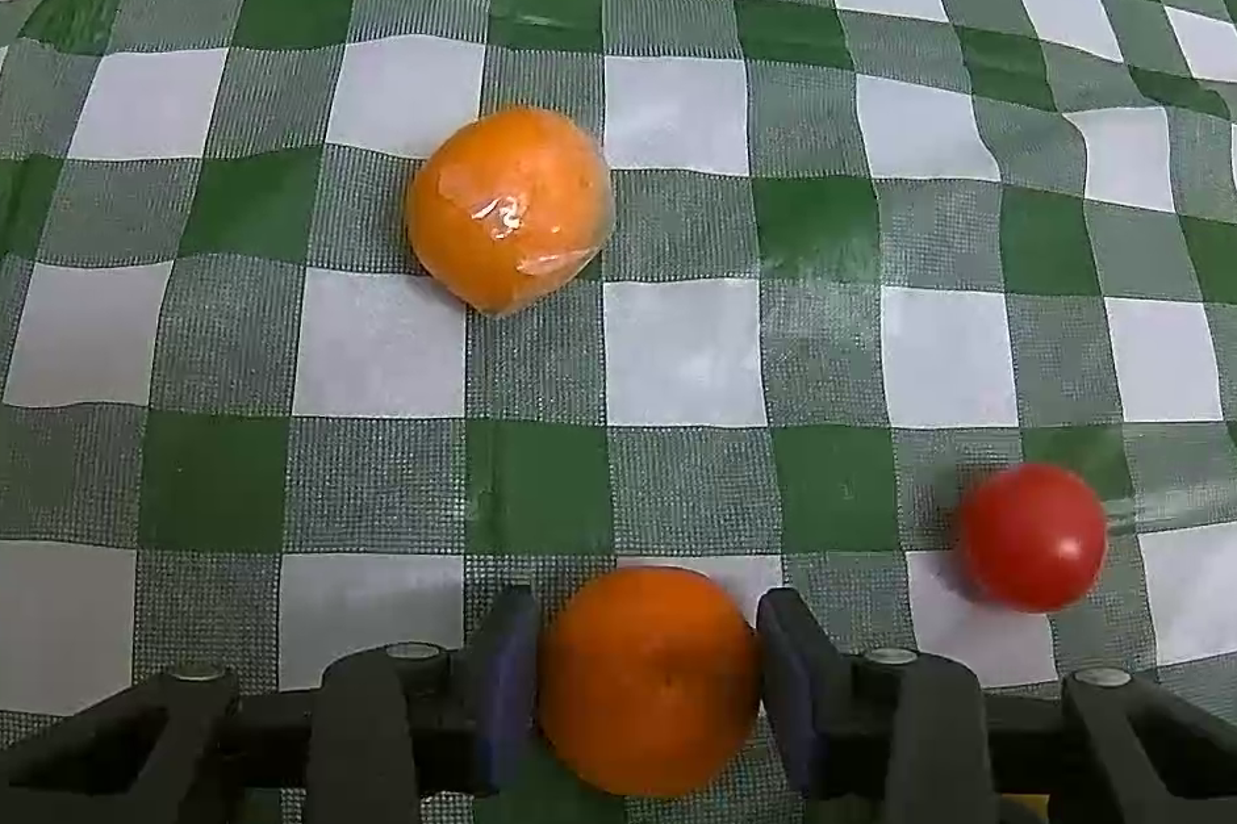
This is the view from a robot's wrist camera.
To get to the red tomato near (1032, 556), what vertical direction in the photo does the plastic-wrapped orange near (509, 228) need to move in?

down

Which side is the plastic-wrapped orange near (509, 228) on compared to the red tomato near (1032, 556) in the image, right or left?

left

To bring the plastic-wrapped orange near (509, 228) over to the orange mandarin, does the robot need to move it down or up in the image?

down

